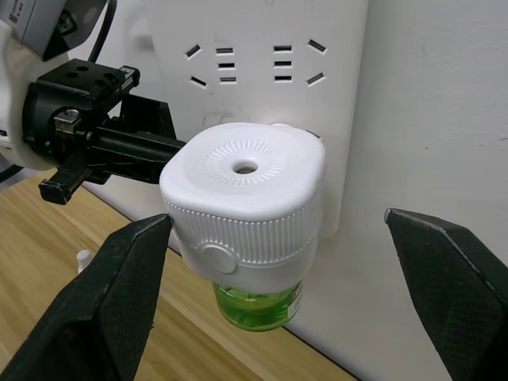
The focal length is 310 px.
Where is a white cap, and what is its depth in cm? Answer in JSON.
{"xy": [242, 186], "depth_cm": 10.0}
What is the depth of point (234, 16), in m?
0.123
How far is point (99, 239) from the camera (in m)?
0.461
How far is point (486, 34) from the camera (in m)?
0.128
